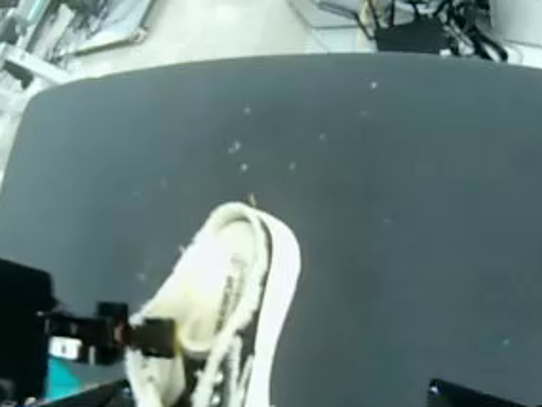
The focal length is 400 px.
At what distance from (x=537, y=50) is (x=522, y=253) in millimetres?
928

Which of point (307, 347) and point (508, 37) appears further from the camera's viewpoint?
point (508, 37)

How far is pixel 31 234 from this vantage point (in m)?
0.548

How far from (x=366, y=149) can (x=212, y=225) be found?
0.455ft

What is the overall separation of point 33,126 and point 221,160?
0.471 m

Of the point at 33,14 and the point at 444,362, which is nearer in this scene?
the point at 444,362

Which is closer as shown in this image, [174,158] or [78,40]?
[174,158]

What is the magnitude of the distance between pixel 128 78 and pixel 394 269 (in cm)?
42.4

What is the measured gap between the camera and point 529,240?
24.2cm

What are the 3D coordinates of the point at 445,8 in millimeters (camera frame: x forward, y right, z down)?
(948, 475, -553)

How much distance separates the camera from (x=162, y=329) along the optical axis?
0.783 ft

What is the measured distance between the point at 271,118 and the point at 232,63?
9.4cm

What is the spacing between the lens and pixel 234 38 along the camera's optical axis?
1.471 meters

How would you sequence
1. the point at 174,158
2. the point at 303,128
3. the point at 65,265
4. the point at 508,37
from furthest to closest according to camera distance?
the point at 508,37 > the point at 65,265 > the point at 174,158 > the point at 303,128

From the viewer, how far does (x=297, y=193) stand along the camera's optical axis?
0.340m

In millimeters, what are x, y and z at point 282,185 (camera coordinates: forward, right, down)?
(349, 10, -16)

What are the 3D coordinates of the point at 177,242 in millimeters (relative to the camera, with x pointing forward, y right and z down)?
(390, -92, 38)

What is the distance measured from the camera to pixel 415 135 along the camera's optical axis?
0.302 metres

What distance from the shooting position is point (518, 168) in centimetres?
25.8

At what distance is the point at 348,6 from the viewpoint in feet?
3.375

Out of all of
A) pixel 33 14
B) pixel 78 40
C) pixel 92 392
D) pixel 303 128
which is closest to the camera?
pixel 92 392

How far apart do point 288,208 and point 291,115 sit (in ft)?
0.289

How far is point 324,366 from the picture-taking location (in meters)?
0.291
